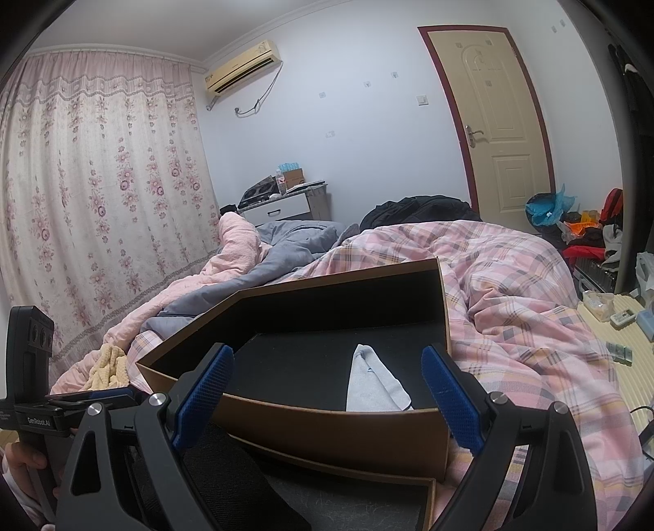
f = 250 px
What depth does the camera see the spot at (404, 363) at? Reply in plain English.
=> Looks like 21.7 cm.
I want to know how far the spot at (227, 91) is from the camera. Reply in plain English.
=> The camera is 168.9 cm from the spot at (227, 91).
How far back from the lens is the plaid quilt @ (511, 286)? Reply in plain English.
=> Estimated at 26.5 cm.
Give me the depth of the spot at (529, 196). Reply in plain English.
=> Approximately 138.5 cm.
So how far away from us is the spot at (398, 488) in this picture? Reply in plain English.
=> 10.1 cm or so.
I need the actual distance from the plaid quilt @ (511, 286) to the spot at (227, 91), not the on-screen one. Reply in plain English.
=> Straight line: 250.5 cm.
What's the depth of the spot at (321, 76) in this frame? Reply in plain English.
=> Around 148.3 cm.
